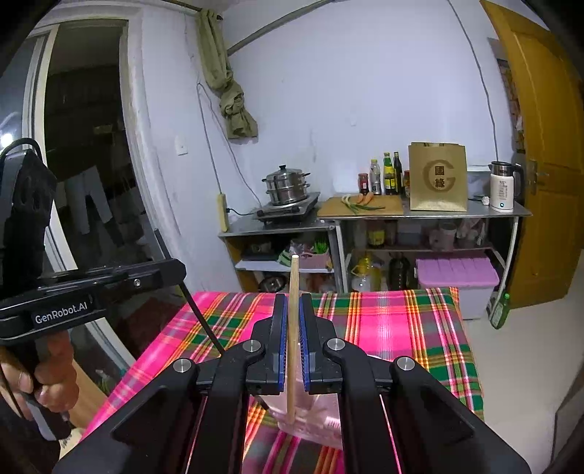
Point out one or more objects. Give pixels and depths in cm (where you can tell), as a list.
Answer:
- light wooden chopstick [292, 284]
- pink holder [314, 422]: 20.2 cm

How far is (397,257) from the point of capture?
140.8 cm

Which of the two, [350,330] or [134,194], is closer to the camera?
[350,330]

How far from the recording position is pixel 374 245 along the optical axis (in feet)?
4.55

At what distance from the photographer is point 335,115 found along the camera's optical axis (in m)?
1.25

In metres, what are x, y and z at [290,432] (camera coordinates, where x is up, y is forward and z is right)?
(-0.299, 0.265, 0.000)

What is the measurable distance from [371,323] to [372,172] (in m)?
1.10

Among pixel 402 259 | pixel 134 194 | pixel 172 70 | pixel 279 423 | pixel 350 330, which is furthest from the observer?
pixel 134 194

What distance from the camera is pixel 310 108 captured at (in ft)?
4.24

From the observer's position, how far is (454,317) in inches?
15.32

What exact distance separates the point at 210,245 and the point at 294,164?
31.29 inches

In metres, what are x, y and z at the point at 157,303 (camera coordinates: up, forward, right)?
(-0.617, 1.992, -1.384)

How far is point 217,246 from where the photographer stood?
54.24 inches

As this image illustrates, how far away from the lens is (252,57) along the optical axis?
1.21 meters

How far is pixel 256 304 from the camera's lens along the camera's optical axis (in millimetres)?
617

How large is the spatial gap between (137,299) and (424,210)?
9.200ft

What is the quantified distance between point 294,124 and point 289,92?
243mm

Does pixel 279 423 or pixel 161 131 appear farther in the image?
pixel 161 131
